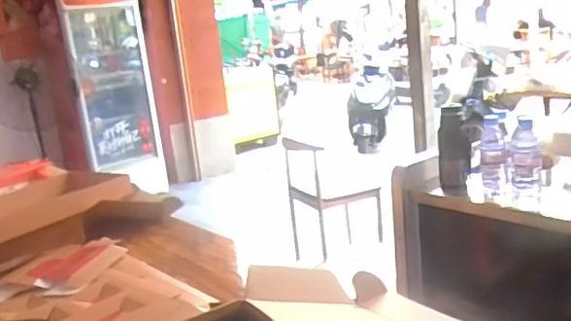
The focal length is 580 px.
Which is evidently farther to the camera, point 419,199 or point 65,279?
point 419,199

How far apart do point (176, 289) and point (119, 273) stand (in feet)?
0.66

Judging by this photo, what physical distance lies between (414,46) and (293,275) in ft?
6.53

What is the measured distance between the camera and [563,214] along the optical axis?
1.30 metres

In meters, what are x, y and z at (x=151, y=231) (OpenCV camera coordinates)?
(-0.423, 0.224, 1.837)

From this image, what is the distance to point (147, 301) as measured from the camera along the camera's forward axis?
1193 mm

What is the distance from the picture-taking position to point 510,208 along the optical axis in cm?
139.4

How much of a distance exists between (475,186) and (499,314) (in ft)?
2.02

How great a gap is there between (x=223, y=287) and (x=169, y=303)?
8.38 inches

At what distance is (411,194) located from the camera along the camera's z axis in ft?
5.21

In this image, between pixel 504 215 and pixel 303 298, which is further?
pixel 504 215

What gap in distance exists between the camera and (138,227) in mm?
1814

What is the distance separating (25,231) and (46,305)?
0.42 m

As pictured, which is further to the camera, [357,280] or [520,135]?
[520,135]

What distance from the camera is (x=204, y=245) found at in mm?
1568

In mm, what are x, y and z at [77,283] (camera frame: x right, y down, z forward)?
(-482, 285, 1354)

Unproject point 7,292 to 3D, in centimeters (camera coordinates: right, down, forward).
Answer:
(-66.1, 31.3, 138.9)

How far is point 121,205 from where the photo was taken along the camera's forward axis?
1.76m

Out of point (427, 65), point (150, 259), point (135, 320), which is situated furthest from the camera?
point (427, 65)

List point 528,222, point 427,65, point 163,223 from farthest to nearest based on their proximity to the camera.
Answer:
point 427,65 → point 163,223 → point 528,222

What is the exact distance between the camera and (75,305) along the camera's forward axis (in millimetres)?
1257

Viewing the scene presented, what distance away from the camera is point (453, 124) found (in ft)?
4.94

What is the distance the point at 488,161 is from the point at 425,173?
206 millimetres
